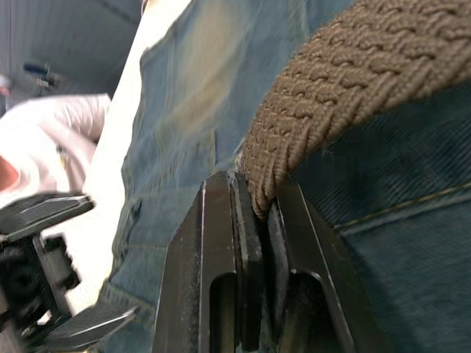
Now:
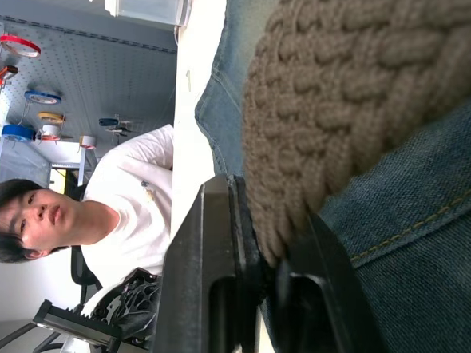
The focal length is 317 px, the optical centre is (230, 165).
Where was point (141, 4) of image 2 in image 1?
out of view
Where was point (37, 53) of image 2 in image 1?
out of view
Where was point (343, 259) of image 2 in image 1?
on the gripper
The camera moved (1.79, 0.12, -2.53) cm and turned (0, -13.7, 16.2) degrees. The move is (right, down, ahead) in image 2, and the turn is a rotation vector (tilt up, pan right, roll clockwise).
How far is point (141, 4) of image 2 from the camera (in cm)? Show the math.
Same point in image 1: out of view, so can't triangulate
Estimated depth: about 55.7 cm
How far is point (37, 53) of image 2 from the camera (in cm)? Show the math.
Same point in image 1: out of view, so can't triangulate
Estimated depth: about 97.7 cm
